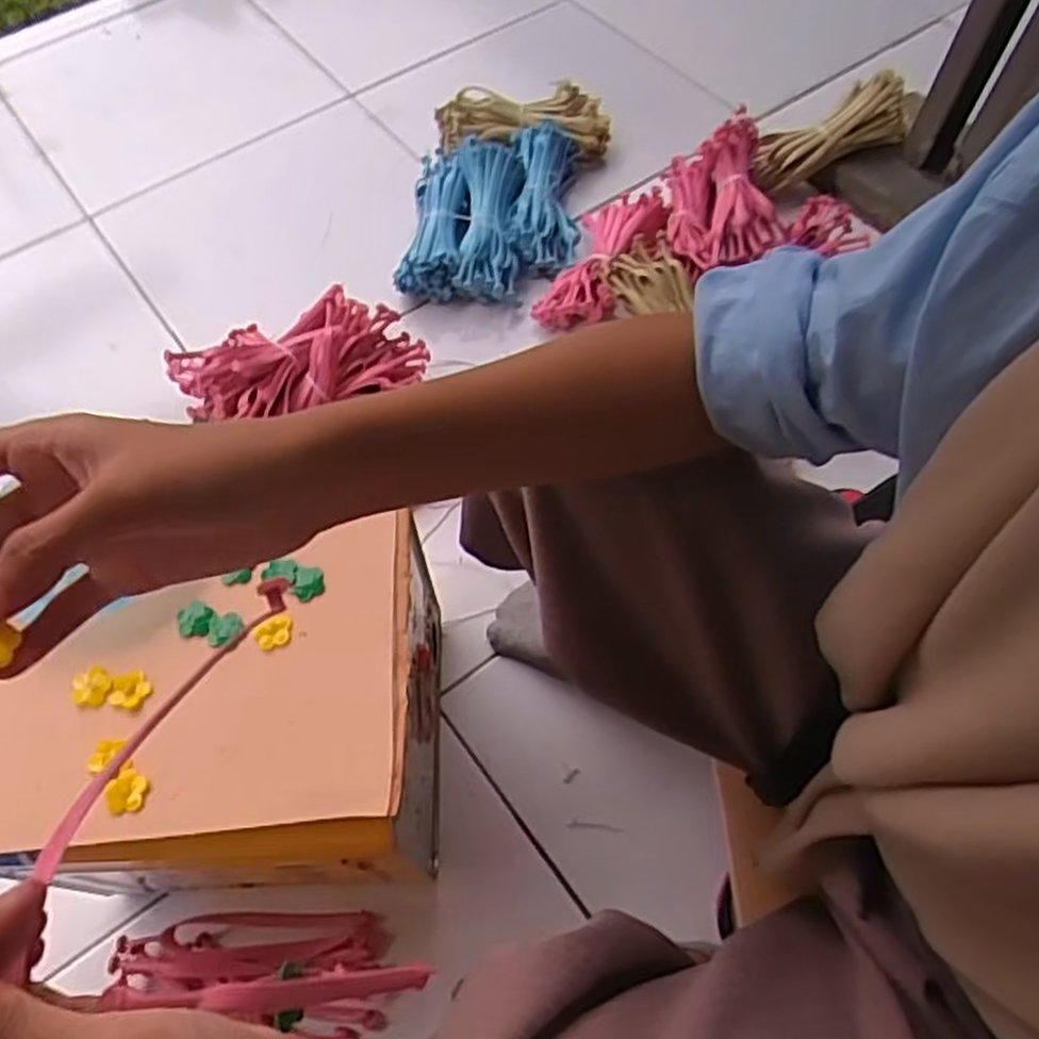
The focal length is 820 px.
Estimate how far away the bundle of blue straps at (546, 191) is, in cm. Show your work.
Endpoints: (540, 124), (551, 277)
Real span ≈ 18.8 cm
Span in the image = √((551 − 540)² + (277 − 124)²) = 153 px
Depth = focal length × real span / span in the image = 820 × 18.8 / 153 = 100.8 cm
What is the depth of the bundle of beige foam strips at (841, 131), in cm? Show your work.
Endpoints: (752, 175), (918, 100)
Real span ≈ 22.1 cm
Span in the image = √((918 − 752)² + (175 − 100)²) = 182 px
Depth = focal length × real span / span in the image = 820 × 22.1 / 182 = 99.6 cm
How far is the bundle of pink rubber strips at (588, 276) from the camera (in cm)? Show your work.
Endpoints: (650, 188), (566, 331)
Real span ≈ 19.4 cm
Span in the image = √((650 − 566)² + (331 − 188)²) = 166 px
Depth = focal length × real span / span in the image = 820 × 19.4 / 166 = 95.8 cm
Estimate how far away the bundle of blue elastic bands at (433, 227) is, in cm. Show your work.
Endpoints: (444, 153), (422, 302)
Real span ≈ 18.1 cm
Span in the image = √((444 − 422)² + (302 − 153)²) = 151 px
Depth = focal length × real span / span in the image = 820 × 18.1 / 151 = 98.3 cm
